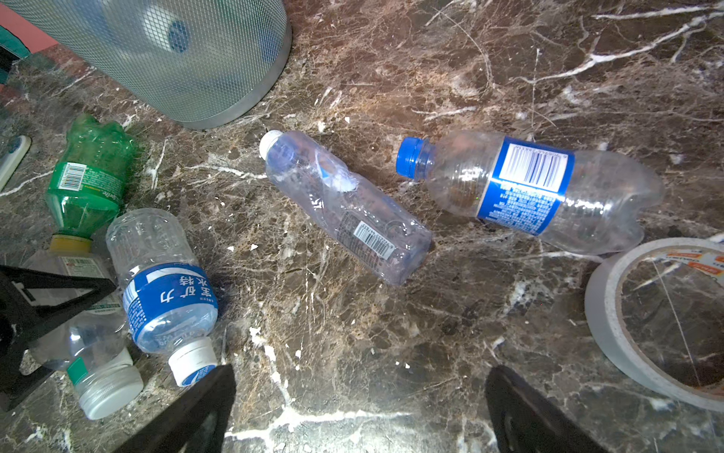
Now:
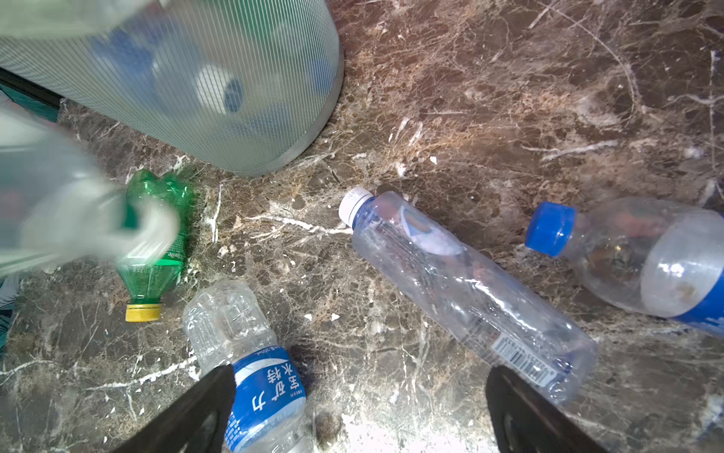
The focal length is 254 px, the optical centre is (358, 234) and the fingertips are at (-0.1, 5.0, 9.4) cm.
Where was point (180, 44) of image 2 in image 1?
out of view
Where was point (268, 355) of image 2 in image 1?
[184, 266]
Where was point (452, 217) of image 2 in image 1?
[356, 163]
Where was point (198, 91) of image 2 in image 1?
[144, 21]
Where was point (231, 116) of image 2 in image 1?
[177, 57]
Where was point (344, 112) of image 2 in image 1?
[281, 81]
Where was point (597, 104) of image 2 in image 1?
[465, 81]
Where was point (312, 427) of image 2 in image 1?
[222, 342]
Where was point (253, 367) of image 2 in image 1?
[167, 271]
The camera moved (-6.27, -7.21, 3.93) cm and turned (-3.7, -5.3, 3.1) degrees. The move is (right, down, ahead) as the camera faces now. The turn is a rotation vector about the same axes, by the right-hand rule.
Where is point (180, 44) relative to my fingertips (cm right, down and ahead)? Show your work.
Same point in image 1: out of view, so can't triangulate
Estimated depth ≈ 15.3 cm
Right of the camera ≈ -10.7 cm
Down from the camera ≈ -10.8 cm
From the fingertips = (right, down, depth) − fingertips = (-10.7, -10.8, 15.3) − (-0.1, 5.0, 9.4) = (-10.6, -15.8, 5.9) cm
Is that point where the fingertips would close? no
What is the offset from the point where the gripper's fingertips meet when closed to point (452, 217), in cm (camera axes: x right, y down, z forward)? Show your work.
Same point in image 1: (356, 163)
Lens distortion: small
Without the rotation = (356, 163) rotated by (3.7, 5.3, -3.1) degrees = (375, 144)
Disparity in x = 375 − 452 = -77 px
Pixels from centre = 375 − 358 = 17 px
Depth = (focal length × move right − pixels from centre × move ahead) / disparity = (254 × (-6.27) − 17 × 3.93) / (-77) = (-1592.58 − 66.81) / (-77) = -1659.39 / (-77) = 21.6 cm
Right of the camera = (x − centre x) × depth / focal length = (452 − 358) × 21.6 / 254 = 8.0 cm
Down from the camera = (y − centre y) × depth / focal length = (217 − 234) × 21.6 / 254 = -1.4 cm
From the fingertips = (right, down, depth) − fingertips = (8.0, -1.4, 21.6) − (-0.1, 5.0, 9.4) = (8.1, -6.4, 12.2) cm
Is that point where the fingertips would close? no
